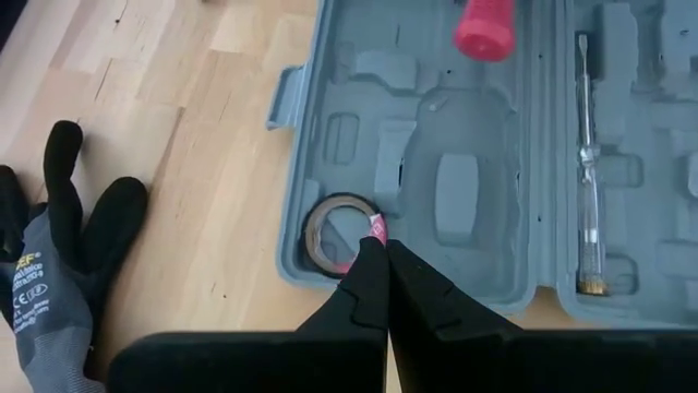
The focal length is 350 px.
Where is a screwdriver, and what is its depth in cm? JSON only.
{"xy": [592, 250], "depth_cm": 17.0}
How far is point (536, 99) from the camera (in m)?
0.19
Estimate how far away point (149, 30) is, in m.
0.26
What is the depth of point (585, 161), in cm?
18.1
